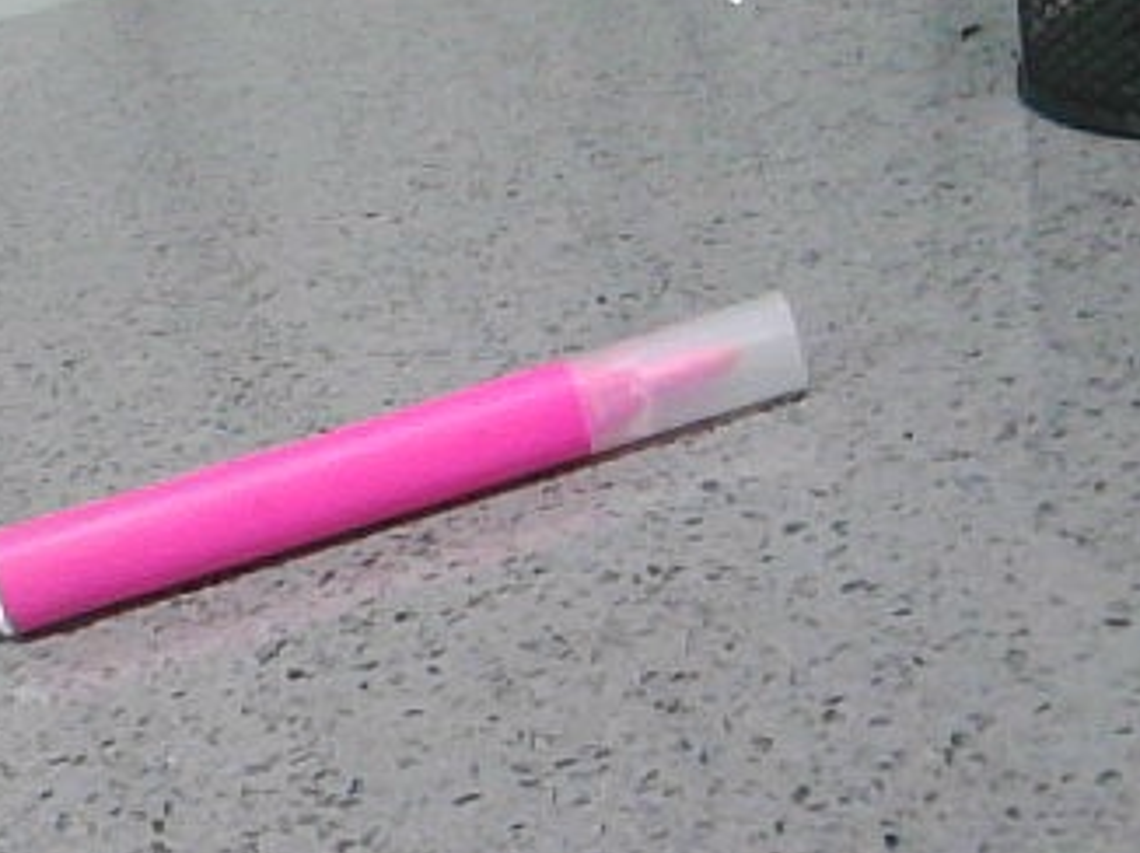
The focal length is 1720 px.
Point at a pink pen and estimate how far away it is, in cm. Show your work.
Position in the image: (64, 564)
Endpoints: (365, 421), (393, 515)
Size in the image = √((393 - 365)² + (515 - 421)²) = 98 px
True size ≈ 1.5 cm
Depth = focal length · true size / size in the image = 1720 · 1.5 / 98 = 26.3 cm
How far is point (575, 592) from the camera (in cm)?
23.9
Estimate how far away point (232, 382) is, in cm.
32.1
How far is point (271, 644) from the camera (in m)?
0.25
